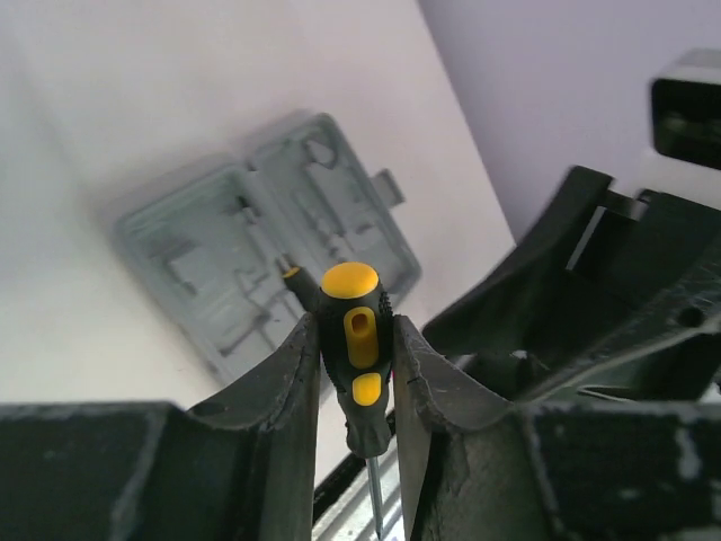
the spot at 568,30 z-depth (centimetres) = 61.1
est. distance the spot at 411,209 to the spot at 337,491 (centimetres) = 32.3
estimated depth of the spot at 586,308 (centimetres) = 21.0
